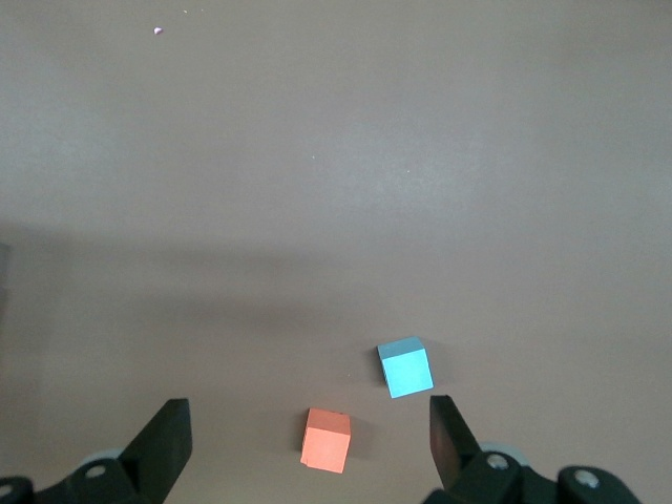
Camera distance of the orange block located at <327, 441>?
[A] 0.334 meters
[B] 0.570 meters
[B]
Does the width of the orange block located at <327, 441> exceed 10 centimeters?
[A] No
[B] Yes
[A]
